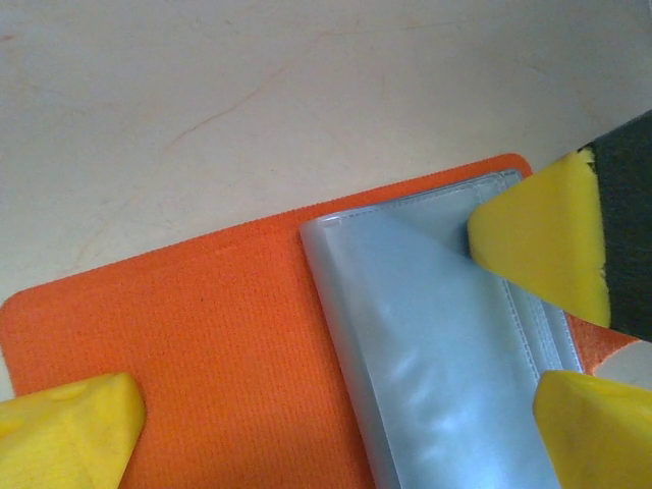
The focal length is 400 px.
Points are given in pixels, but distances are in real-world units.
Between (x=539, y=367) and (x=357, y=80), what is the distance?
9.6 cm

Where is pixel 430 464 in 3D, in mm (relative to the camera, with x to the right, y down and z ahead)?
(27, 57, 103)

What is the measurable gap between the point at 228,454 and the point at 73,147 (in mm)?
85

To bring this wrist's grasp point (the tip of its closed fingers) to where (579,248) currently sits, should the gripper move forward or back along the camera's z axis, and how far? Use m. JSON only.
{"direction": "back", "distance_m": 0.017}

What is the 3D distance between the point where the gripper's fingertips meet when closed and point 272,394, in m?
0.018

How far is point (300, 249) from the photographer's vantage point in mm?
107

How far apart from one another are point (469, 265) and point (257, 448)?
7.4 centimetres

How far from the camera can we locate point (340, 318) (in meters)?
0.104

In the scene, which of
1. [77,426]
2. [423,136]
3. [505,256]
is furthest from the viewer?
[423,136]

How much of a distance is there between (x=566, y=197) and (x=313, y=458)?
8.6 cm

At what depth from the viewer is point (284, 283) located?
0.344 ft

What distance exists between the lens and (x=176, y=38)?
104mm

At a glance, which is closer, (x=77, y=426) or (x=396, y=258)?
(x=77, y=426)

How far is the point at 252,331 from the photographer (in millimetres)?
102

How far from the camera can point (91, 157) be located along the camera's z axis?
0.097 metres

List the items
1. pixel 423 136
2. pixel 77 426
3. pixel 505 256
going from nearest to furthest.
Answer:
pixel 77 426
pixel 505 256
pixel 423 136

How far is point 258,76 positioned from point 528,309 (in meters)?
0.099

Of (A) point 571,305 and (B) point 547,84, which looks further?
(B) point 547,84

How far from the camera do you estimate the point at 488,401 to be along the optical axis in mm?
108

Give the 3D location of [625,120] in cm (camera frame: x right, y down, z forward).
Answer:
(10.3, -4.2, 13.6)

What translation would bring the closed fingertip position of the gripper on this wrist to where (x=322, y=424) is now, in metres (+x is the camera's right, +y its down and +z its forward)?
(-0.003, 0.012, 0.011)

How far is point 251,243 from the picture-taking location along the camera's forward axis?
10.4cm

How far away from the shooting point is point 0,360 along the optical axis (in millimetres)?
90

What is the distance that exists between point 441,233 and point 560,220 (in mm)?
35

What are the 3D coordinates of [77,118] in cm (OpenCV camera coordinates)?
(-6.1, -3.1, 9.7)

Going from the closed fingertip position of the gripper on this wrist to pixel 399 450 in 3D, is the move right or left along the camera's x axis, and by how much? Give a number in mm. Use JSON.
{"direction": "right", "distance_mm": 17}

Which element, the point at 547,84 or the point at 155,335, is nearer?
the point at 155,335
